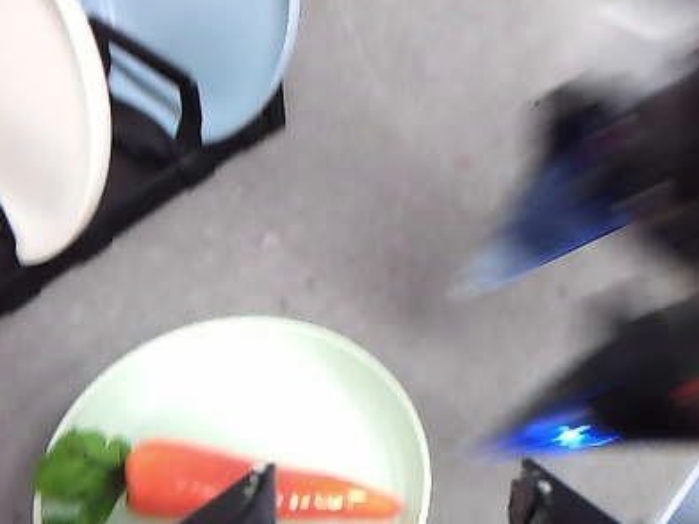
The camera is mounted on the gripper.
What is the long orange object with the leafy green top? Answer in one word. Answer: Carrot
From the camera's point of view, how much farther is the point at (359,289) than the point at (139,523)? Tell me briefly. Answer: Close to 9.9 centimetres.
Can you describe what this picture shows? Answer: A toy vegetable lies on a pale green plate on a grey surface, near a black rack holding more plates, with blurry dark gripper parts on the right.
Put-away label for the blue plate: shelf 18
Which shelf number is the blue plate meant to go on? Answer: The blue plate should go on shelf 18.
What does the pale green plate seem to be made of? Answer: Probably plastic
